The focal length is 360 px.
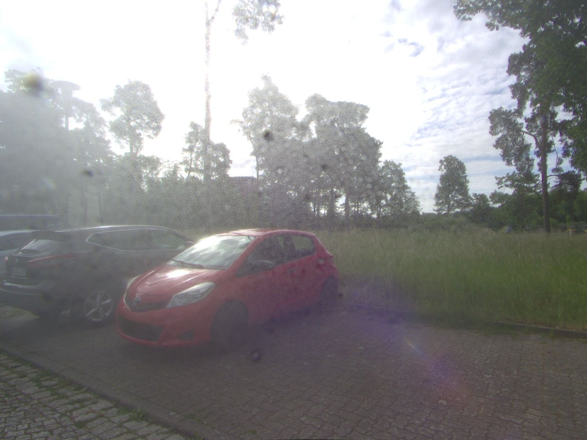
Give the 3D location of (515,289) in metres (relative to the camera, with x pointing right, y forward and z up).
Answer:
(3.90, 6.14, -1.17)

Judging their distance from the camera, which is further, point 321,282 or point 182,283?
point 321,282

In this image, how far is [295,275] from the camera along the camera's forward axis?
18.6 feet

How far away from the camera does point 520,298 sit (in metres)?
5.73

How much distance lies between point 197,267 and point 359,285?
164 inches

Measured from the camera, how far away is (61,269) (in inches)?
216

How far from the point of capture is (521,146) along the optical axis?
40077 mm

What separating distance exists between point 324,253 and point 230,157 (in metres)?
68.8

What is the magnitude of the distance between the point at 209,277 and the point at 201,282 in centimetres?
15

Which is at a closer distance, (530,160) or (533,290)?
(533,290)

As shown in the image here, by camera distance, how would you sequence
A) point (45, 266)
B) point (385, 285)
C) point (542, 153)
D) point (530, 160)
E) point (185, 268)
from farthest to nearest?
point (530, 160)
point (542, 153)
point (385, 285)
point (45, 266)
point (185, 268)

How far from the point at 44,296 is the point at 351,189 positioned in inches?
2181

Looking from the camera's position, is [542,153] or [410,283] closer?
[410,283]

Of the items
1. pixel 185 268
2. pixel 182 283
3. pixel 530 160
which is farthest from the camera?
pixel 530 160

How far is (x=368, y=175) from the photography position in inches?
1950

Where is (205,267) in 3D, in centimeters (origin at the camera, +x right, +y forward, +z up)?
(-115, 478, -60)

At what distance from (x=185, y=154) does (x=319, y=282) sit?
71556 millimetres

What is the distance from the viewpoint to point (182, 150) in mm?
73404

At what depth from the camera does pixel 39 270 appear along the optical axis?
17.8 feet

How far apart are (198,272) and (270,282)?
3.40ft

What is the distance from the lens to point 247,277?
489 cm

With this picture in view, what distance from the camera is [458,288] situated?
6.31 meters

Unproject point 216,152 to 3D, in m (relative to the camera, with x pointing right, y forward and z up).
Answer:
(-14.60, 69.50, 12.36)
